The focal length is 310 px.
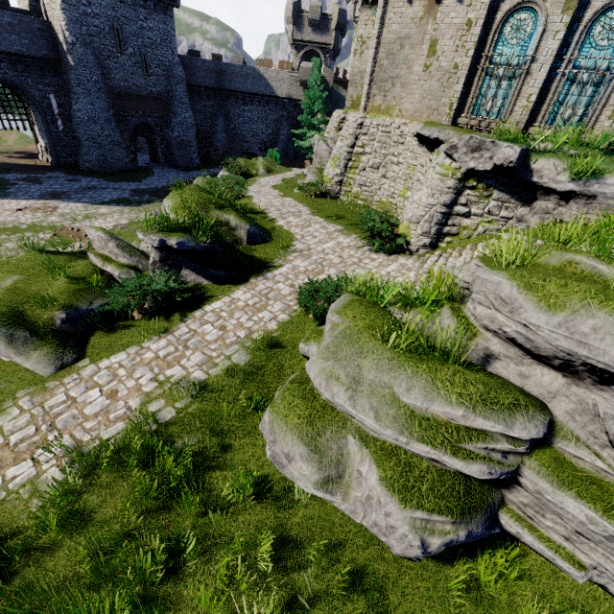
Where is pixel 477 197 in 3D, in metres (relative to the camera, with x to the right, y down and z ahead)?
(6.16, -3.97, 11.10)

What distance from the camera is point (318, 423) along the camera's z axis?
14.9ft

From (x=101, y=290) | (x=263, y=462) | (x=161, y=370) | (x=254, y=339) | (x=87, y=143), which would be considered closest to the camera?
(x=263, y=462)

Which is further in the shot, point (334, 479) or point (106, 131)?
point (106, 131)

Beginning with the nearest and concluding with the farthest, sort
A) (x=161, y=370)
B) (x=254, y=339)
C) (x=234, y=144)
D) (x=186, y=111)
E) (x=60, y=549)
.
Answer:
1. (x=60, y=549)
2. (x=161, y=370)
3. (x=254, y=339)
4. (x=186, y=111)
5. (x=234, y=144)

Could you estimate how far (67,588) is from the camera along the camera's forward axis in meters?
3.80

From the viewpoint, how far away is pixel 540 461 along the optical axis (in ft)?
13.1

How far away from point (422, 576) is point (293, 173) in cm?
2780

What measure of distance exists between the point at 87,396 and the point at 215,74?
4223cm

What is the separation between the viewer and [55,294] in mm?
7578

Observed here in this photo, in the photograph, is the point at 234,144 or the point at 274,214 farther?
the point at 234,144

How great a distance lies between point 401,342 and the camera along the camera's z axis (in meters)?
4.83

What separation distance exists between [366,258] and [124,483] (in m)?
9.67

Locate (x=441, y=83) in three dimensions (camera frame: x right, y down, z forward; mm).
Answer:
(6366, -10535, 14500)

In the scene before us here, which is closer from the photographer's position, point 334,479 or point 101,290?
point 334,479

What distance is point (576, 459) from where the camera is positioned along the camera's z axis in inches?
159

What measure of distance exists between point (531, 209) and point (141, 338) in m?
13.0

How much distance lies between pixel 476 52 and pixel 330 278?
12958 mm

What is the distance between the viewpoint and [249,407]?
649 centimetres

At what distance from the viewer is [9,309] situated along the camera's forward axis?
6793 millimetres

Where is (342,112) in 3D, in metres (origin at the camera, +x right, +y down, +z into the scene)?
(2.38, -12.86, 20.33)

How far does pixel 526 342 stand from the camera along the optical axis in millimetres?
4172

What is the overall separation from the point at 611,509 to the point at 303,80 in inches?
1672
